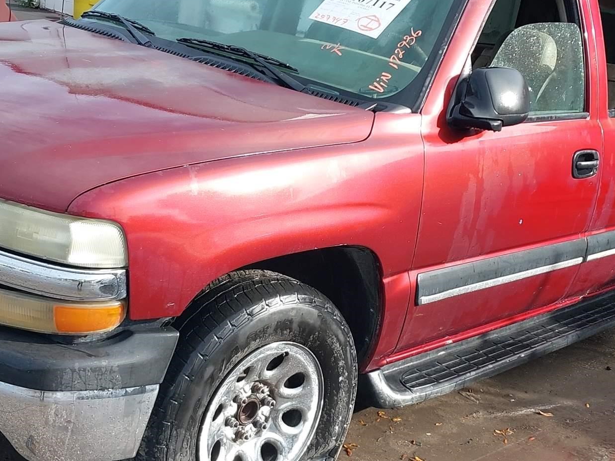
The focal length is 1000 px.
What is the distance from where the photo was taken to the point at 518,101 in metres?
3.34

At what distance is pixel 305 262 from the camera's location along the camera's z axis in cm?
332

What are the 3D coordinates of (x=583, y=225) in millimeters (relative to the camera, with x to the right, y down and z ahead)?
(1164, -23, 4215)

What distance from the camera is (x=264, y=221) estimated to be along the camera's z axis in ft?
9.29

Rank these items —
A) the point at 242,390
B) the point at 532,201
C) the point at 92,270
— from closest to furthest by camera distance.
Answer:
the point at 92,270 → the point at 242,390 → the point at 532,201

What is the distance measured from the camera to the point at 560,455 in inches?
159

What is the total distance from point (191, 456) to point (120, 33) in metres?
1.79

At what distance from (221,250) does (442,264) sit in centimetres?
107

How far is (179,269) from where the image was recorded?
266 cm

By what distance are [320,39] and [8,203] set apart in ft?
4.80

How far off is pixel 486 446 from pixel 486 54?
1.56 m

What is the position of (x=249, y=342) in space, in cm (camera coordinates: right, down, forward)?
(-17, 32, 287)

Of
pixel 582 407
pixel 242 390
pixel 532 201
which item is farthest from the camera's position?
pixel 582 407

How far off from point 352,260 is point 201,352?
707 mm

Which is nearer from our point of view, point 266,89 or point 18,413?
point 18,413

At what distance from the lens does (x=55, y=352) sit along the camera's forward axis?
2.55m

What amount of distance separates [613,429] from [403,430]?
102cm

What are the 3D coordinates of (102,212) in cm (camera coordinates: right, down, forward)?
(-51, -5, 250)

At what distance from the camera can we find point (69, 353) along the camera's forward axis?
2.56m

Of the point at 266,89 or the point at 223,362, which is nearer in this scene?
the point at 223,362

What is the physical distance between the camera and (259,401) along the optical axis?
10.1ft

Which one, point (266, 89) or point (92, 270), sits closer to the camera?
point (92, 270)

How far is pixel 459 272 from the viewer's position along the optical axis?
3606mm
